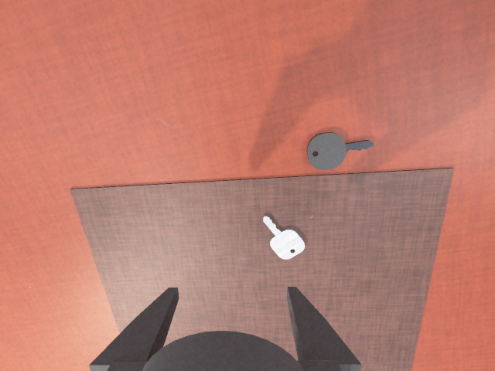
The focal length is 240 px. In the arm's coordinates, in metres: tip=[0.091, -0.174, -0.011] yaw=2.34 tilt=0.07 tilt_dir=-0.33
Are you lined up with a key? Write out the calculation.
Key: at (284, 240)
Spot straight below the gripper: (241, 239)
Error right in the picture ≈ 0.035 m
Error up in the picture ≈ 0.002 m
Picture right, in the arm's axes = (cos(yaw), sin(yaw)) = (cos(2.34), sin(2.34)) = (-0.696, 0.718)
Picture up, in the arm's axes = (-sin(yaw), cos(yaw)) = (-0.718, -0.696)
Move = error right × picture right + error up × picture up = 0.035 × (-0.696, 0.718) + 0.002 × (-0.718, -0.696) = (-0.026, 0.024) m
Target = tip + move = (0.091, -0.174) + (-0.026, 0.024) = (0.065, -0.150) m
Distance to move = √((-0.026)² + 0.024²) = 0.035 m
Lined up (within 0.02 m)? 0.035 ≥ 0.02, so no
